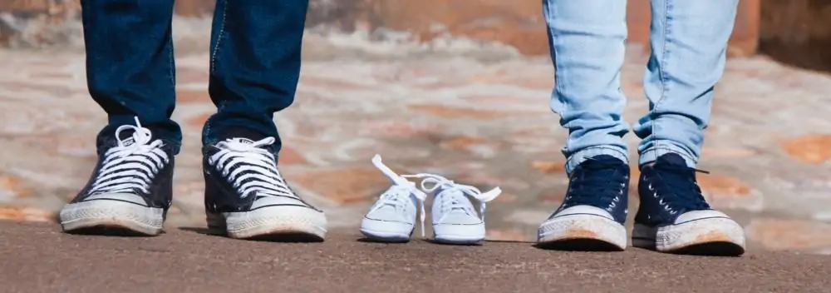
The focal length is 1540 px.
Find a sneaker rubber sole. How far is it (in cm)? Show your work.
Position in the image: (271, 224)
Opposite edges: (208, 222), (326, 225)
Apparent size = sqrt((326 - 208)^2 + (225 - 222)^2) = 118 px
Physical size ≈ 12.1 cm
Distance from the camera = focal length * physical size / apparent size = 1540 * 12.1 / 118 = 157.9 cm
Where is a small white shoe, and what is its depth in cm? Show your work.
Position in the image: (456, 210)
Opposite edges: (429, 174), (480, 241)
Apparent size = sqrt((480 - 429)^2 + (241 - 174)^2) = 84 px
Physical size ≈ 9.1 cm
Distance from the camera = focal length * physical size / apparent size = 1540 * 9.1 / 84 = 166.8 cm
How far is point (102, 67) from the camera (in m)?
1.626
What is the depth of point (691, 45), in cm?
164.3
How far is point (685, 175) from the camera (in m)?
1.635
